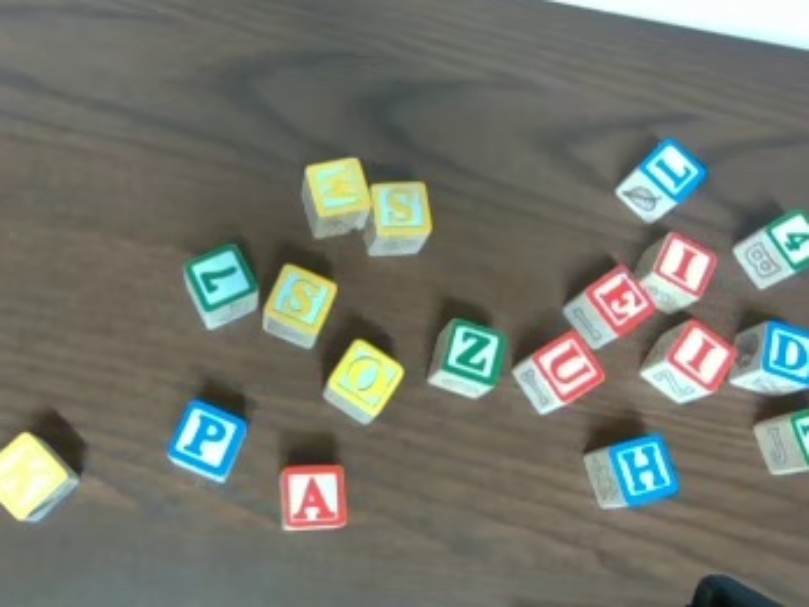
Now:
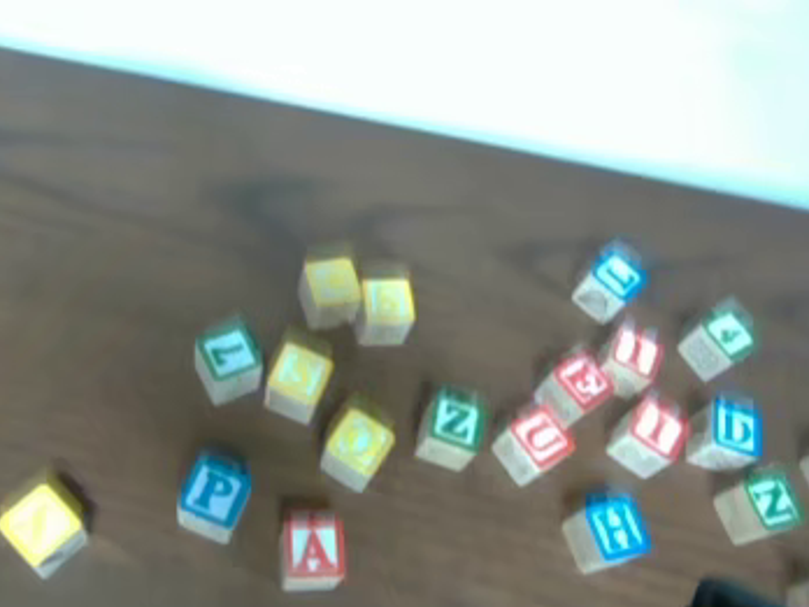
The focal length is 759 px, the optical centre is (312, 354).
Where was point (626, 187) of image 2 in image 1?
[692, 49]
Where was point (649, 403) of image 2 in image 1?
[694, 326]
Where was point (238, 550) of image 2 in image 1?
[234, 489]
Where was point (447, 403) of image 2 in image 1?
[464, 330]
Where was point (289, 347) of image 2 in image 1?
[288, 270]
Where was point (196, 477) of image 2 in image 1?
[187, 421]
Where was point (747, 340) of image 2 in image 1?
out of view
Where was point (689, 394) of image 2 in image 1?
[741, 307]
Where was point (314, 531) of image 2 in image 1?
[314, 480]
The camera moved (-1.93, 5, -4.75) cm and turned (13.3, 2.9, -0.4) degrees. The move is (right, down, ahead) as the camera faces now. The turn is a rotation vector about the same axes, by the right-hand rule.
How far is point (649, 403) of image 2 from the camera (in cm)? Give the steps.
In image 1: (694, 326)
Lens distortion: small
Without the rotation = (694, 326) rotated by (-13.3, -2.9, 0.4) degrees = (653, 505)
Shift in y = 505 - 403 = 102 px
Pixels from centre = 505 - 354 = 151 px
Depth = (focal length · move down - pixels from centre · move ahead) / shift = (759 · 5 - 151 · (-4.75)) / 102 = (3795 - (-717.25)) / 102 = 4512.25 / 102 = 44.2 cm
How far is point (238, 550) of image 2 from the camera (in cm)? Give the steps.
In image 1: (234, 489)
Lens distortion: small
Without the rotation = (234, 489) rotated by (-13.3, -2.9, 0.4) degrees = (186, 683)
Shift in y = 683 - 550 = 133 px
Pixels from centre = 683 - 354 = 329 px
Depth = (focal length · move down - pixels from centre · move ahead) / shift = (759 · 5 - 329 · (-4.75)) / 133 = (3795 - (-1562.75)) / 133 = 5357.75 / 133 = 40.3 cm
